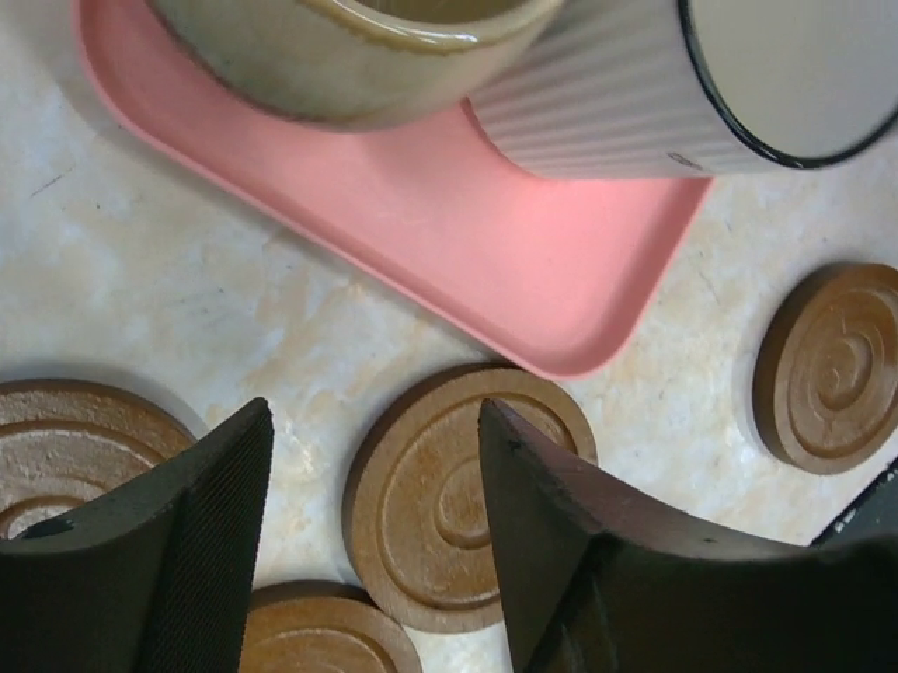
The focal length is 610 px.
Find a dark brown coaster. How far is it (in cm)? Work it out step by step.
Pixel: (842, 347)
Edges: (796, 464), (882, 265)
Size in the image = √((882 − 796)² + (464 − 265)²) = 217 px
Real size ≈ 10.7 cm
Distance = focal length × real size ÷ size in the image = 610 × 10.7 ÷ 217 = 30.1 cm
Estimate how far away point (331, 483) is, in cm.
22.1
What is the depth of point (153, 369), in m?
0.190
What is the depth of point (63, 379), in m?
0.180
